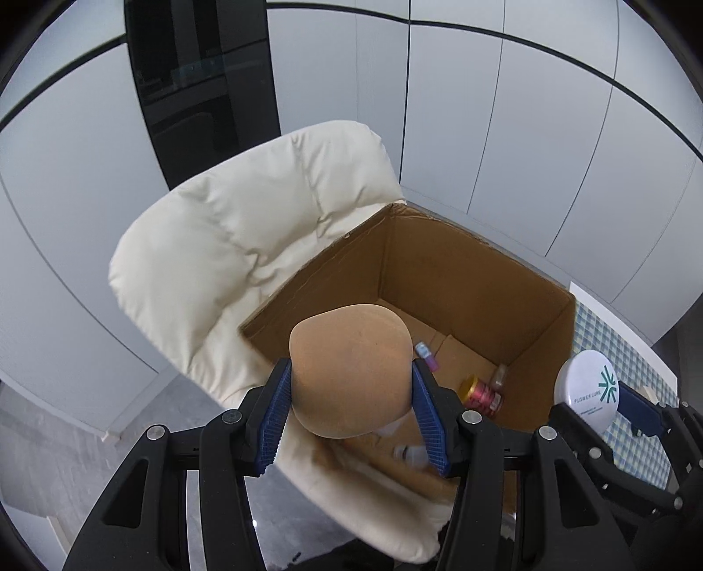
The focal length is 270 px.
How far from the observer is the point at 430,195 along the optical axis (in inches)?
53.75

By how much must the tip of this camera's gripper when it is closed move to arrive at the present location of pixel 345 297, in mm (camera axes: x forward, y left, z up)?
(284, 7, 36)

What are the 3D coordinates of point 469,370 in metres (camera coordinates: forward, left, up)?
(0.435, -0.211, -0.127)

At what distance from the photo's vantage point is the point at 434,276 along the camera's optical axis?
0.409 m

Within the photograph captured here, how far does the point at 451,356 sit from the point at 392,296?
0.515ft

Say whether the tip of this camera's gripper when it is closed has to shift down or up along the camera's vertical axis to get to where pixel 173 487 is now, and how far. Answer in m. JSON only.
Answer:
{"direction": "down", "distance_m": 0.018}

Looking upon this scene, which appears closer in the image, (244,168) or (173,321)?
(173,321)

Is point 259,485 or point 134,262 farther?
point 259,485

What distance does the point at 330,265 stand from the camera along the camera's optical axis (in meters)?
0.331

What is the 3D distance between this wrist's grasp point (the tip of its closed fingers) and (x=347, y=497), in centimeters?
20.4

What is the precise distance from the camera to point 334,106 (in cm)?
78.9

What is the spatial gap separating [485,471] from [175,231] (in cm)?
35.4

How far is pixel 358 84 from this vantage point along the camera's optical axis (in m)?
0.796

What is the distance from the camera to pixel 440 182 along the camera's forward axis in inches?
49.84

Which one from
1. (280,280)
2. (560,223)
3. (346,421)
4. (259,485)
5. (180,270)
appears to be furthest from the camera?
(560,223)

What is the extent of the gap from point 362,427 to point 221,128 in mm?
753

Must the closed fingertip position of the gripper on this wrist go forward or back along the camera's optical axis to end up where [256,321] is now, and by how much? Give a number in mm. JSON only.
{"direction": "forward", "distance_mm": 119}

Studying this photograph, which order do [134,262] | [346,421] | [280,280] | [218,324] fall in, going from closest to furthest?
1. [346,421]
2. [134,262]
3. [218,324]
4. [280,280]

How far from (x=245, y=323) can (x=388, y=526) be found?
0.260 m

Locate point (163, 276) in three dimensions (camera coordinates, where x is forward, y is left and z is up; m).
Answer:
(0.260, 0.217, 0.025)

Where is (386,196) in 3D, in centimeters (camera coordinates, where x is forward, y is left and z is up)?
(47.8, -6.8, 18.9)

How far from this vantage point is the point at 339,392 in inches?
4.17

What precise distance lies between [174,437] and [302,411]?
5.6 centimetres

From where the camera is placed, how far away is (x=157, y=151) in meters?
0.446

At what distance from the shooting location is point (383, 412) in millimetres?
105

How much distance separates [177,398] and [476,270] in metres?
1.022

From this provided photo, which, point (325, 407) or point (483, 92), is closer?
point (325, 407)
